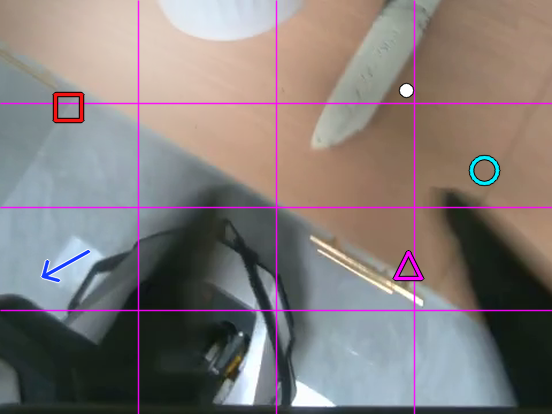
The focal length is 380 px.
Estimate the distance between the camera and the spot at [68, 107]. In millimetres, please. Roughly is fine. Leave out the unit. 1253
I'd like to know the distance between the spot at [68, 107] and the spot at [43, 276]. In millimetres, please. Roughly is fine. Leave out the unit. 540
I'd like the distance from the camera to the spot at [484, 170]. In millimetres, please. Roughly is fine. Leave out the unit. 292
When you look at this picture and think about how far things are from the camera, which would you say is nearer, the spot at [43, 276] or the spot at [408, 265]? spot at [408, 265]
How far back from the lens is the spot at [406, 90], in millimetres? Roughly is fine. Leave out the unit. 314
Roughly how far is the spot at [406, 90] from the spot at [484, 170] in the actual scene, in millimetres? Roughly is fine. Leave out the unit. 93
